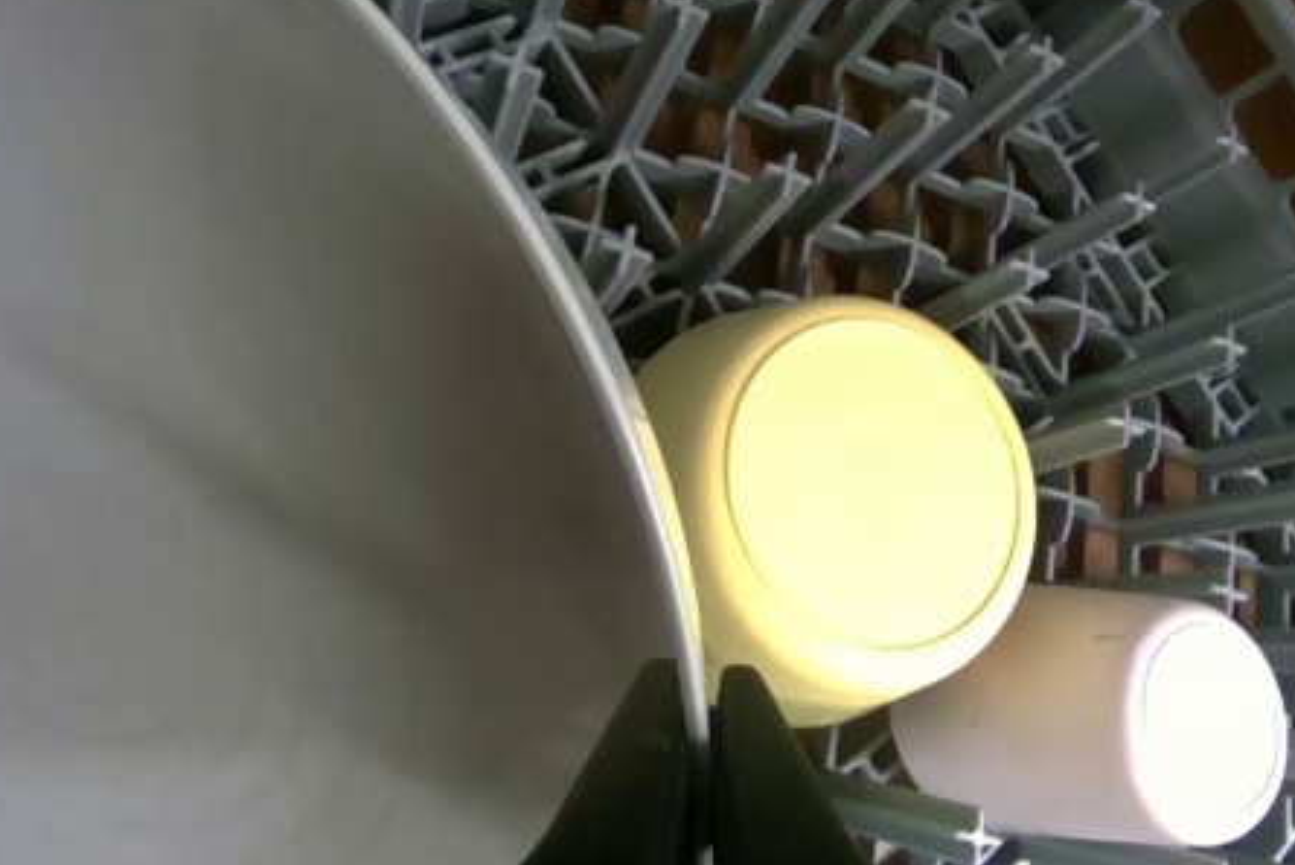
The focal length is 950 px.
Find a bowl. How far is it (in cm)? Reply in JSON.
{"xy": [851, 514], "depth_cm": 22.6}
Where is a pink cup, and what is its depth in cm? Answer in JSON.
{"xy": [1127, 720], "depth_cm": 21.8}
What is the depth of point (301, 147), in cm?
10.4
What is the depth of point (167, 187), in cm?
11.2
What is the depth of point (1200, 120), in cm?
36.8
